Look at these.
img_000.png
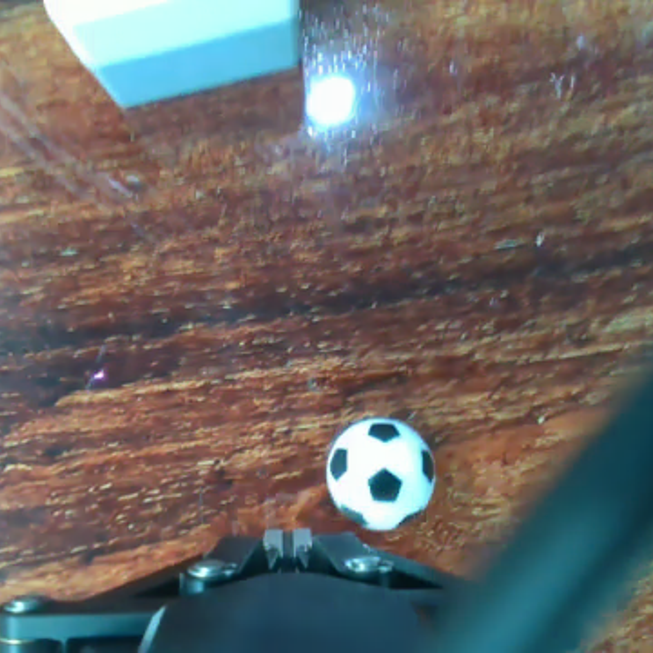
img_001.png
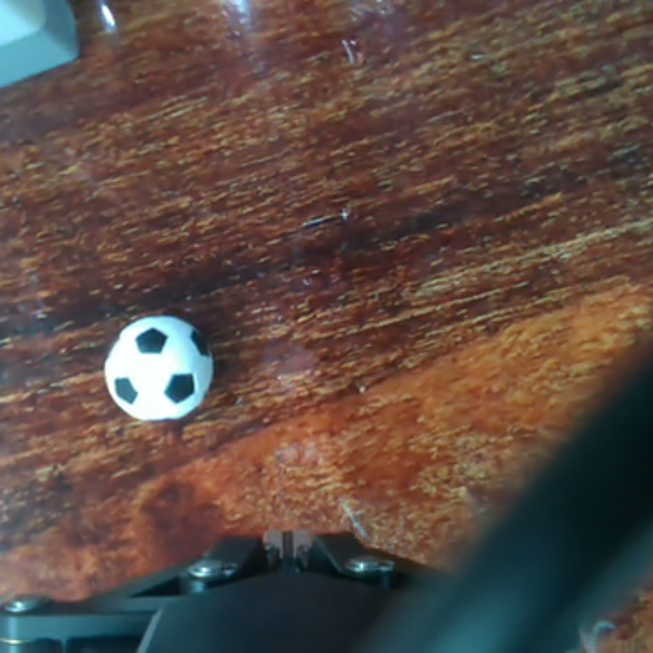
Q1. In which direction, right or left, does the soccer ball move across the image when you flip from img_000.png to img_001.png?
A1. Left.

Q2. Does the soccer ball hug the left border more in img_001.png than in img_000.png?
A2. Yes.

